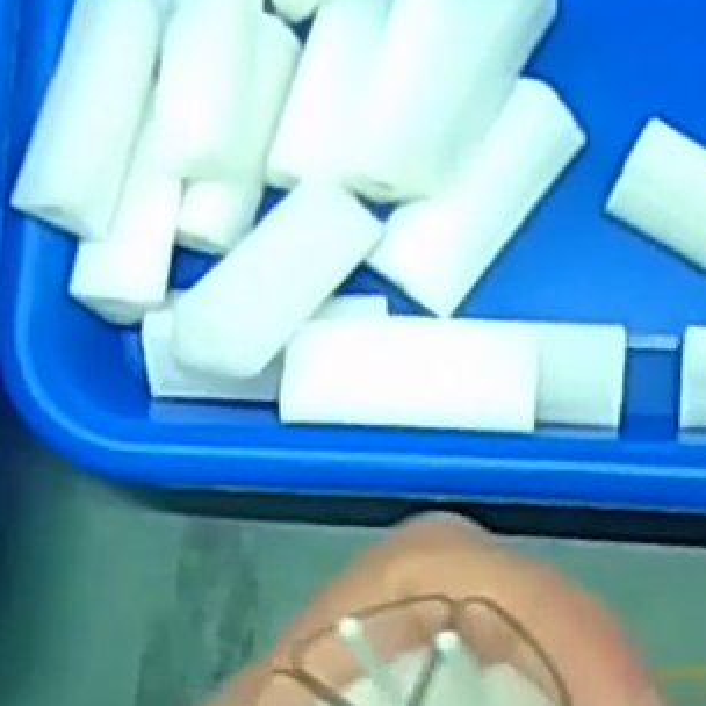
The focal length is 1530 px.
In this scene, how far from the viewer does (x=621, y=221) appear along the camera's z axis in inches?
11.72

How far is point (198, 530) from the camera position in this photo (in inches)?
11.78

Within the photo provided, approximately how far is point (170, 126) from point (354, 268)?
4.4cm

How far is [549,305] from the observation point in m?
0.300

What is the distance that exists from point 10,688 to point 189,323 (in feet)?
0.274

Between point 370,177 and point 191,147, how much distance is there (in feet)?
0.114

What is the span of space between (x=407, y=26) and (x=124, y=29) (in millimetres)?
54

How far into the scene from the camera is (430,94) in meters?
0.298

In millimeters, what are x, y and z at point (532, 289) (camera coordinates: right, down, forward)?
(35, -12, 300)

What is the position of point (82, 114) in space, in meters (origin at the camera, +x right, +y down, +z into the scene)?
(-0.051, -0.044, 0.288)

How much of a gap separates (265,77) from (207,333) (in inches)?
2.26

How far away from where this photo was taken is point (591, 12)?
31.1 cm

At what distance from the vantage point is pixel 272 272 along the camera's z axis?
0.282 meters

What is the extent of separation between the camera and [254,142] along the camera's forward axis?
0.299m

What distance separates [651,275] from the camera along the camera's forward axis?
0.297m

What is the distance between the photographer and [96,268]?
29.0 centimetres

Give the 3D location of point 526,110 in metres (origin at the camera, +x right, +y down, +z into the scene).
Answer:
(0.033, -0.046, 0.297)

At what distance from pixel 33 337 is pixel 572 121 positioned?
111mm
